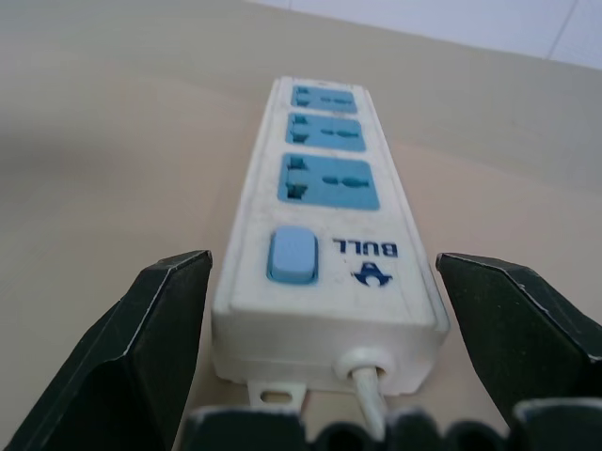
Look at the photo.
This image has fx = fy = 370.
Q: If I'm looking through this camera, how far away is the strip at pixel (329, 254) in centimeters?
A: Roughly 10.2 centimeters
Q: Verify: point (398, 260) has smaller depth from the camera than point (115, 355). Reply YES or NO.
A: NO
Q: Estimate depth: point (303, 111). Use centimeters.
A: Roughly 17.8 centimeters
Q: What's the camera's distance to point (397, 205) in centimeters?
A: Roughly 12.5 centimeters
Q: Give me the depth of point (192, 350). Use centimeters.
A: Roughly 8.7 centimeters
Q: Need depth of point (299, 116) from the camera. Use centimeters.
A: Roughly 17.4 centimeters
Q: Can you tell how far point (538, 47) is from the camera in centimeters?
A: Roughly 44.6 centimeters
